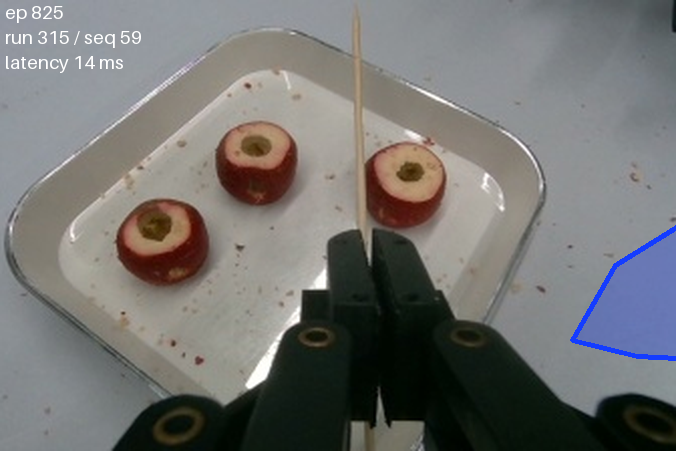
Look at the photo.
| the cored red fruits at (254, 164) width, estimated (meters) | 0.03 |
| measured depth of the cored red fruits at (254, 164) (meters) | 0.15 |
